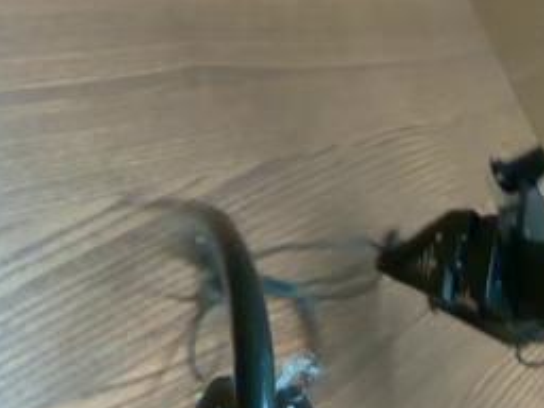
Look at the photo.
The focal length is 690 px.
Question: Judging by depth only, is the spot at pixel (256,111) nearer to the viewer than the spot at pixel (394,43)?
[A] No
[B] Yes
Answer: B

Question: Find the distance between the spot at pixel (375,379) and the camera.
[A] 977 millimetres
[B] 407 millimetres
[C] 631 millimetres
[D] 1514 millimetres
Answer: C

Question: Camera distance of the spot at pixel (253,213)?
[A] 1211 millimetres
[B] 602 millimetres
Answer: B

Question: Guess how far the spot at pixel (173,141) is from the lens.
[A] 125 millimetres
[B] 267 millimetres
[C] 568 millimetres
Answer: C

